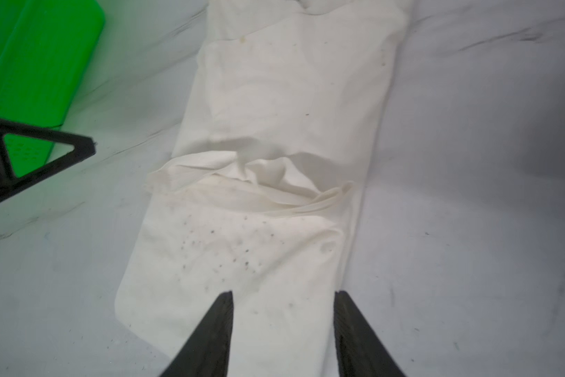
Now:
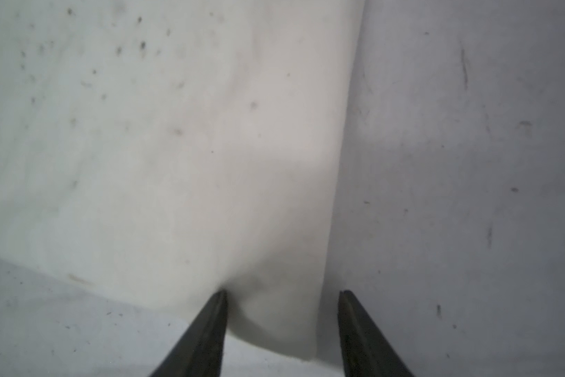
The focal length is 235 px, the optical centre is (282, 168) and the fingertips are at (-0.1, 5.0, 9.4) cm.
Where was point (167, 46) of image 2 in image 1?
[258, 270]
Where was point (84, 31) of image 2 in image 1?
[219, 245]
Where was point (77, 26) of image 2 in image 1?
[215, 240]
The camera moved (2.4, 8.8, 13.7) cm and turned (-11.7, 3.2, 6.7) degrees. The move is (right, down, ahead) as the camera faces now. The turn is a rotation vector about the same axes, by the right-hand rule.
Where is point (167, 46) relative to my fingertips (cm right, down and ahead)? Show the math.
In image 1: (258, 270)
Lens distortion: small, but non-square pixels can throw off triangulation
Depth by eye ≈ 9.6 cm
Right of the camera ≈ -4.7 cm
Down from the camera ≈ -4.7 cm
From the fingertips = (right, down, depth) - fingertips = (-4.7, -4.7, 9.6) - (-0.1, 5.0, 9.4) = (-4.6, -9.7, 0.2) cm
Between the fingers? no
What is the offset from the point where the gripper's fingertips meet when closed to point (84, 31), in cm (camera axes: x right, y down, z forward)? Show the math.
In image 1: (219, 245)
Lens distortion: small, but non-square pixels can throw off triangulation
Depth by eye ≈ 10.7 cm
Right of the camera ≈ -9.1 cm
Down from the camera ≈ -5.9 cm
From the fingertips = (right, down, depth) - fingertips = (-9.1, -5.9, 10.7) - (-0.1, 5.0, 9.4) = (-9.0, -10.9, 1.3) cm
Between the fingers? no
